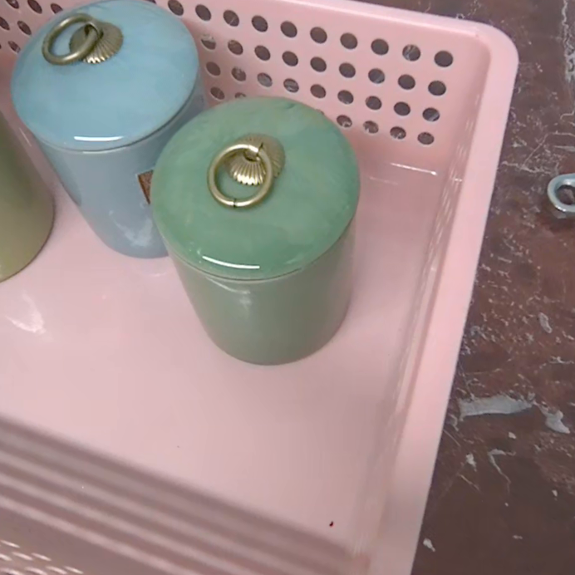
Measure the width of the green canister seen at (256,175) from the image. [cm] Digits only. 7
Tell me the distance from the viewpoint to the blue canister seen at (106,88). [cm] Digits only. 23
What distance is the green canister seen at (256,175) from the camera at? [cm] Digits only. 20
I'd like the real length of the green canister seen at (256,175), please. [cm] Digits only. 11
